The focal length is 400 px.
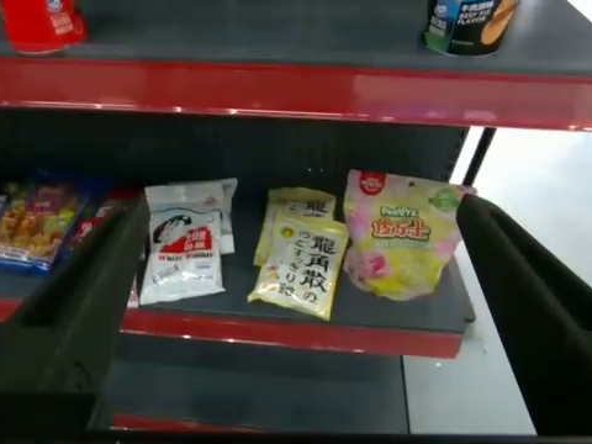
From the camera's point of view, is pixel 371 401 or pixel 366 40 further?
pixel 371 401

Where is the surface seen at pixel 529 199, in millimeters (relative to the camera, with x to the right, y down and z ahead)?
(913, -89, 1648)

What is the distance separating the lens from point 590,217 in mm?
1593

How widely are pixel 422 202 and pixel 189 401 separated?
74.7 cm

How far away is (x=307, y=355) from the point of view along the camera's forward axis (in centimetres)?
106.9

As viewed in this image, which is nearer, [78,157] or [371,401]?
[78,157]

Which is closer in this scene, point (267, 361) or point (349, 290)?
point (349, 290)

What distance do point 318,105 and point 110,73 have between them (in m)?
0.17

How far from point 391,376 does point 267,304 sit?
56.1 cm

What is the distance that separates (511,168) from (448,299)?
131.8cm

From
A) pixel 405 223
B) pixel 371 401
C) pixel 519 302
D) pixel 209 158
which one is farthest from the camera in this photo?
pixel 371 401

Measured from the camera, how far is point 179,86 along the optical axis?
0.33 metres

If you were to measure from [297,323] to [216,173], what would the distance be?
14.05 inches

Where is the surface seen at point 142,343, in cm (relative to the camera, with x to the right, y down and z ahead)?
(-40.3, 32.0, 104.2)

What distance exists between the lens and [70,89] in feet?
1.08

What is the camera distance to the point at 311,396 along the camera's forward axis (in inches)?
39.53

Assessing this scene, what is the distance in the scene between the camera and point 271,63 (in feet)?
1.04

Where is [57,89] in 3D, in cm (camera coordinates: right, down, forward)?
(-20.2, -11.3, 33.1)

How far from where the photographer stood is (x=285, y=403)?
987mm

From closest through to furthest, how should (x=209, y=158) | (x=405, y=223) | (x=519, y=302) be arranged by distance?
(x=519, y=302) → (x=405, y=223) → (x=209, y=158)

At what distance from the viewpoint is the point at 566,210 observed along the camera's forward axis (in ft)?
5.29

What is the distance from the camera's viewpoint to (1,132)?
0.78 metres

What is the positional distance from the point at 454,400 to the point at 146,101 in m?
1.09
